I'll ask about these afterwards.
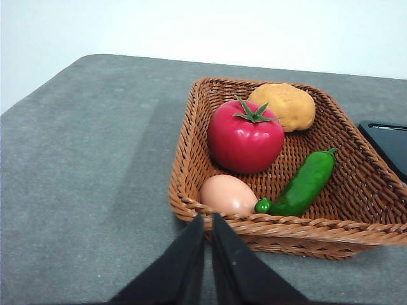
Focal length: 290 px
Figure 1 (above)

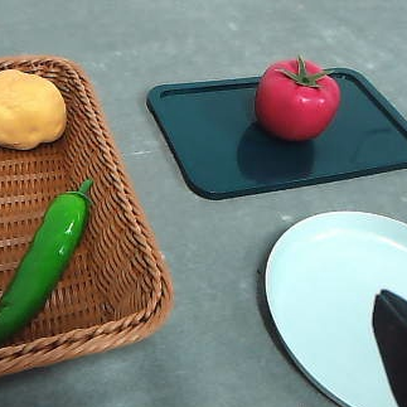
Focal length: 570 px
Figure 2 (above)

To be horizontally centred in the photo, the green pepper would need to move right.
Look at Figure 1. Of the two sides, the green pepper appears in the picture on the right.
